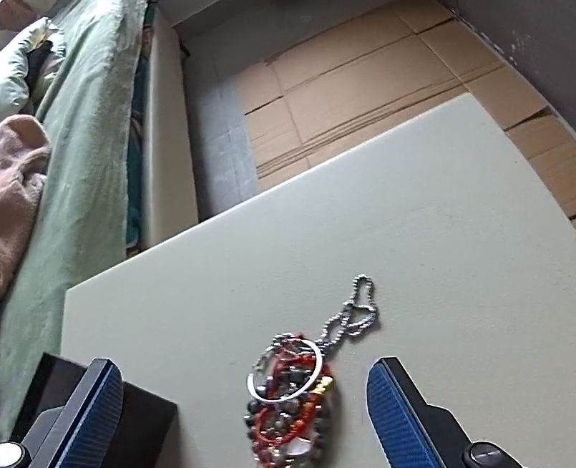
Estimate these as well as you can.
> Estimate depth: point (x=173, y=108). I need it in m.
approximately 1.083 meters
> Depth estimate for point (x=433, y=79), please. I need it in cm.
approximately 99.8 centimeters
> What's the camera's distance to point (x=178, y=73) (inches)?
approximately 50.4 inches
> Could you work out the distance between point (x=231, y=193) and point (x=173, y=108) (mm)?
approximately 274 millimeters
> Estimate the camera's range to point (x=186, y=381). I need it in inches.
approximately 12.3 inches
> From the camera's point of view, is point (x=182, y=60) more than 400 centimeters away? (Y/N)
N
